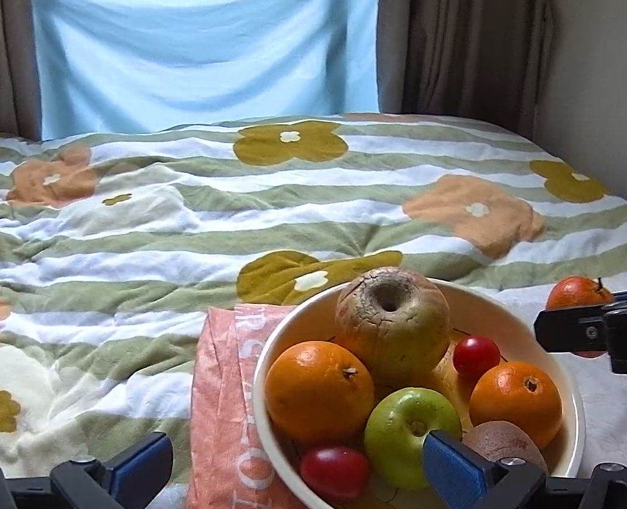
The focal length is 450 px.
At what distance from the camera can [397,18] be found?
50.30 inches

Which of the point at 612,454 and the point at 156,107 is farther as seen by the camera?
the point at 156,107

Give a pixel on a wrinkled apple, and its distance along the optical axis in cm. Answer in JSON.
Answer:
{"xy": [392, 327], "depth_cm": 24.6}

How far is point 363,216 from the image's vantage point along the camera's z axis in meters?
0.828

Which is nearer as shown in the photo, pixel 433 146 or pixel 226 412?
pixel 226 412

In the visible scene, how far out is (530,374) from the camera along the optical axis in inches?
9.11

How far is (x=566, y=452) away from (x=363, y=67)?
150.9 centimetres

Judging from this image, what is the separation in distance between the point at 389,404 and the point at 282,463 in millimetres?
60

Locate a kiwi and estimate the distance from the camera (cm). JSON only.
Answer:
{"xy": [504, 442], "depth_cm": 18.7}

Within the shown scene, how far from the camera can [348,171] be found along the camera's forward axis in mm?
963

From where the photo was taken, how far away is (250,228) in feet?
2.615

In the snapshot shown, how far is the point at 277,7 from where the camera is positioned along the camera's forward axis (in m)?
1.317

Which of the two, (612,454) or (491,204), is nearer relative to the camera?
(612,454)

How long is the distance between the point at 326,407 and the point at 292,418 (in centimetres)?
1.8

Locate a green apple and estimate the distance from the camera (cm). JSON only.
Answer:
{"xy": [407, 436], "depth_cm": 19.8}

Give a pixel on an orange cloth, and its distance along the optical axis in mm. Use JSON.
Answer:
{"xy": [222, 400], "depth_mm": 261}

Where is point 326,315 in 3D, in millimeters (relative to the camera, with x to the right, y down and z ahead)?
(8, 40, 296)

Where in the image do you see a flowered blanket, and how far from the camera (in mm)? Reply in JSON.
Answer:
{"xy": [125, 230], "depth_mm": 794}

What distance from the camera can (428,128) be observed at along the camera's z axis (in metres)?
1.148

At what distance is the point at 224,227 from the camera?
802 mm

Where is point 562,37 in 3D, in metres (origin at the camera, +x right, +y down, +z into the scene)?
(0.798, -0.745, 1.187)

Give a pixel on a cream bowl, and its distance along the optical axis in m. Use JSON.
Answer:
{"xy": [571, 400], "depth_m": 0.235}

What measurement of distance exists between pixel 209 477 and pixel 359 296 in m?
0.134
